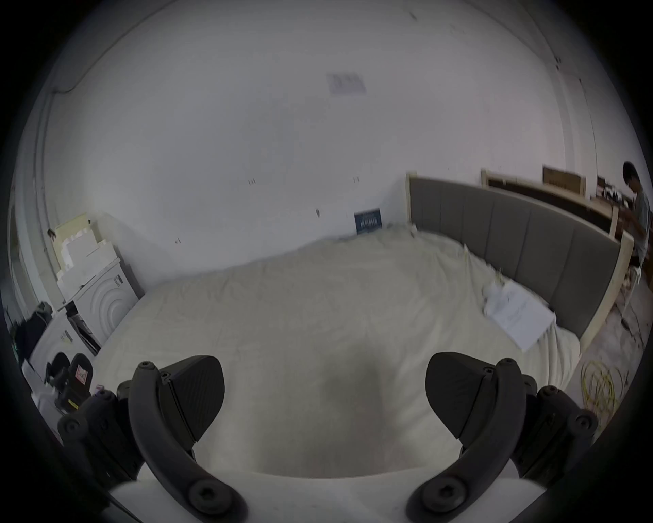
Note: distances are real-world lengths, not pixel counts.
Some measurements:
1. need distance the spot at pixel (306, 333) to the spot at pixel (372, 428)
approx 30.1 cm
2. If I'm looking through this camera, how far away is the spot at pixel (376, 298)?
55.4 cm or so.
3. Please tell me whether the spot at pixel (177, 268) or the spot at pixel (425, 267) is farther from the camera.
The spot at pixel (177, 268) is deeper.
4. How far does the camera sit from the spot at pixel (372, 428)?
Roughly 28.1 cm from the viewpoint.
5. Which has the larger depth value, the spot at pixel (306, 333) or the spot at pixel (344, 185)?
The spot at pixel (344, 185) lies farther out.
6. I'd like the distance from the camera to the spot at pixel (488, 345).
Maybe 33.2 cm.
